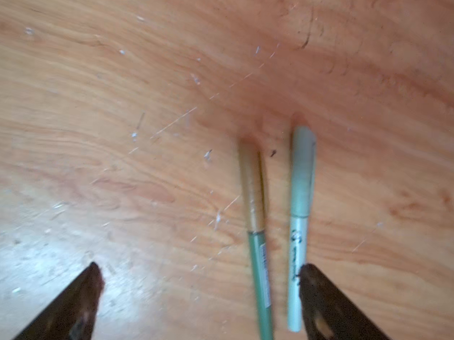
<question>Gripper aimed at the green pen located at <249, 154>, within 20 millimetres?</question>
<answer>nope</answer>
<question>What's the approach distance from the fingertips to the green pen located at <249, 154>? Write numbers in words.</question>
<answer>eighty-three millimetres</answer>
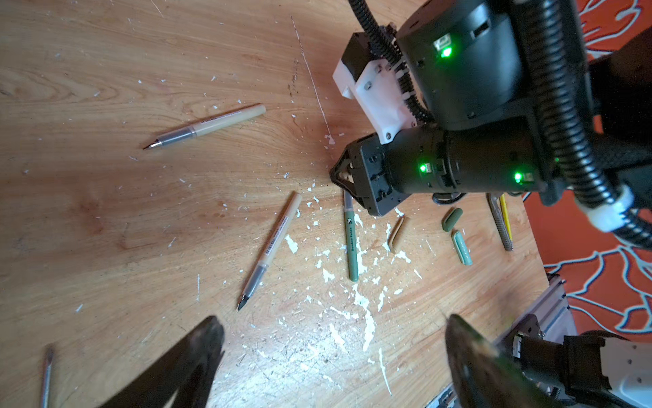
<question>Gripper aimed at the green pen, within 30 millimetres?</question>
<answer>nope</answer>
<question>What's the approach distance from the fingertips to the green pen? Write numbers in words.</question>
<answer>one hundred ninety-seven millimetres</answer>
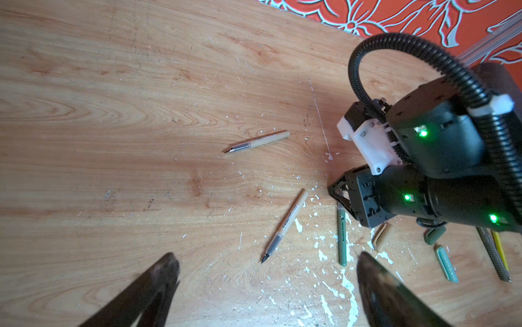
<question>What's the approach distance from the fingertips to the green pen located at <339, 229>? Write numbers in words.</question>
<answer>one hundred sixty-three millimetres</answer>
